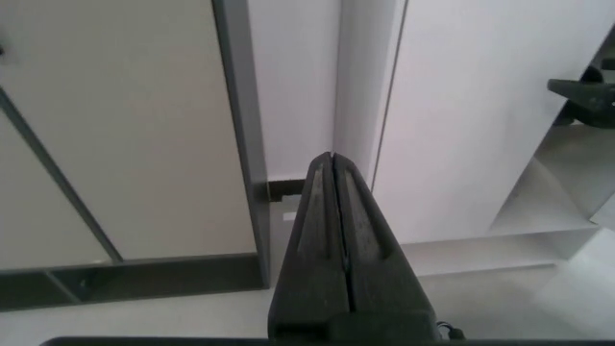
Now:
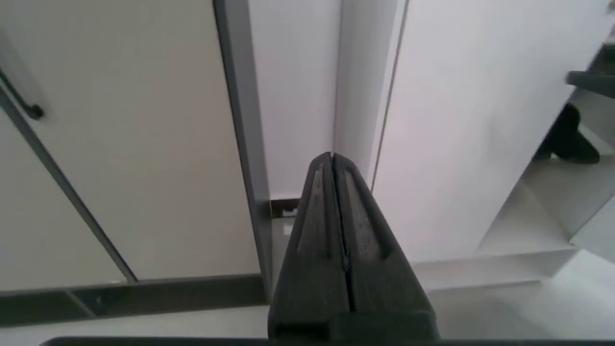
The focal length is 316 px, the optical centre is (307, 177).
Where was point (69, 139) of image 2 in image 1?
[35, 85]
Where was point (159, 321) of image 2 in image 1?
[148, 307]
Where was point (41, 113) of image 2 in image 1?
[2, 52]
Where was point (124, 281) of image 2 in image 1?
[108, 260]
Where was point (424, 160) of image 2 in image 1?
[437, 118]
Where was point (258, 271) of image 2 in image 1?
[254, 251]
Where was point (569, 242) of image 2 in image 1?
[589, 221]
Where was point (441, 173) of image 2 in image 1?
[455, 134]
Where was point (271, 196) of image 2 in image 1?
[269, 177]
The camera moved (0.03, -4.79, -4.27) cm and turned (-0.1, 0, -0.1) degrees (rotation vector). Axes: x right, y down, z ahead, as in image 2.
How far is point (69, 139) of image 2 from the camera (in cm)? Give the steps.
In image 1: (35, 85)
Lens distortion: small
With the camera's turn undone = (35, 85) rotated by (0.1, 0, 0.1) degrees = (35, 84)
Parallax in y = 84 − 139 = -55 px
Pixels from centre = 84 − 177 = -93 px
Depth = (focal length × move down − pixels from centre × move ahead) ÷ parallax = (316 × (-4.79) − (-93) × (-4.27)) ÷ (-55) = (-1513.64 − 397.11) ÷ (-55) = -1910.75 ÷ (-55) = 34.7 cm
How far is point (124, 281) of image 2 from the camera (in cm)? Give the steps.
In image 1: (108, 260)
Lens distortion: small
With the camera's turn undone = (108, 260) rotated by (0.1, 0, 0.1) degrees = (108, 259)
Parallax in y = 259 − 281 = -22 px
Pixels from centre = 259 − 177 = 82 px
Depth = (focal length × move down − pixels from centre × move ahead) ÷ parallax = (316 × (-4.79) − 82 × (-4.27)) ÷ (-22) = (-1513.64 − (-350.14)) ÷ (-22) = -1163.5 ÷ (-22) = 52.9 cm
